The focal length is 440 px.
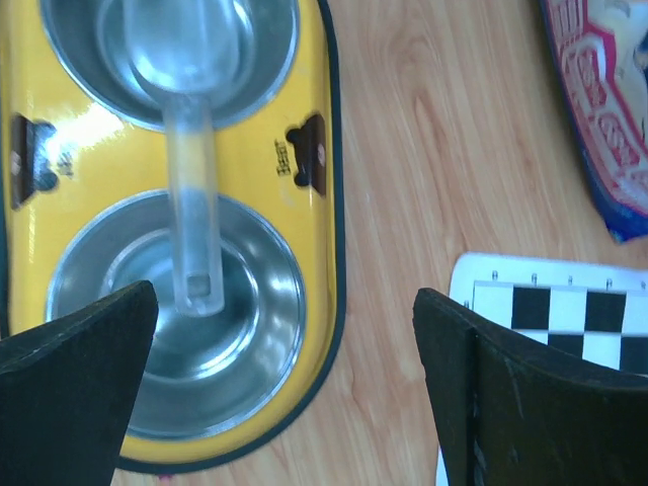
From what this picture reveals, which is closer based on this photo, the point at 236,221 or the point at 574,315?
the point at 236,221

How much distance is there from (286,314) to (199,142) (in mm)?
111

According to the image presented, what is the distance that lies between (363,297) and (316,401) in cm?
8.1

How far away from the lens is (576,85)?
32.0 centimetres

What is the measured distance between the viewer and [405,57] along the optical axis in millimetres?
329

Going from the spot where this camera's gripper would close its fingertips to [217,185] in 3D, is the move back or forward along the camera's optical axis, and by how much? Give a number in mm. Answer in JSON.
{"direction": "forward", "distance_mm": 88}

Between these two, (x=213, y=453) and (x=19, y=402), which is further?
(x=213, y=453)

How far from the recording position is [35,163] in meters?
0.21

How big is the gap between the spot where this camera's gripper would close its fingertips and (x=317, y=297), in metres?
0.12

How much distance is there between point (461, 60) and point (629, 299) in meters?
0.25

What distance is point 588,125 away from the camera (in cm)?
32.6

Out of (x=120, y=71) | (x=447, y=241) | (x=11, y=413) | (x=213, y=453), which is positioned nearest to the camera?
(x=11, y=413)

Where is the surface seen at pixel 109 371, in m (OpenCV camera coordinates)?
(-0.056, 0.034, 0.111)

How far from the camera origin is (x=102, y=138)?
0.728 feet

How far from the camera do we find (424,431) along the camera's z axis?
331 millimetres

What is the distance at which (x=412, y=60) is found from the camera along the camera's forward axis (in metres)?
0.33

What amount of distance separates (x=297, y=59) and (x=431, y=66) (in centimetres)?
12.9

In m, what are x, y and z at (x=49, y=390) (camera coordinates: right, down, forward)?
(-0.056, 0.030, 0.084)

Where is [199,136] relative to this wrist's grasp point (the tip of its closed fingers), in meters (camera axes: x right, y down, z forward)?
(-0.053, -0.075, 0.082)

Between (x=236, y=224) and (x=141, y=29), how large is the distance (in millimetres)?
125

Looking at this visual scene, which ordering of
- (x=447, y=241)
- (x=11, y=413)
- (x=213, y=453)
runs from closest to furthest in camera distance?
(x=11, y=413) → (x=213, y=453) → (x=447, y=241)

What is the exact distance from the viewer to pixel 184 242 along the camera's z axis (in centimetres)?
22.2

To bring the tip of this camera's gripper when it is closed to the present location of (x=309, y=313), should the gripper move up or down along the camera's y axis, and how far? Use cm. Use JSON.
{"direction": "down", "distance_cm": 2.5}

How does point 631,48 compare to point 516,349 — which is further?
point 631,48

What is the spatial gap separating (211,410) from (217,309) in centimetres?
6.9

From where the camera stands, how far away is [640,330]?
395mm

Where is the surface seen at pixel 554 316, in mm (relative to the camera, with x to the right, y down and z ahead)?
(189, 61, 367)
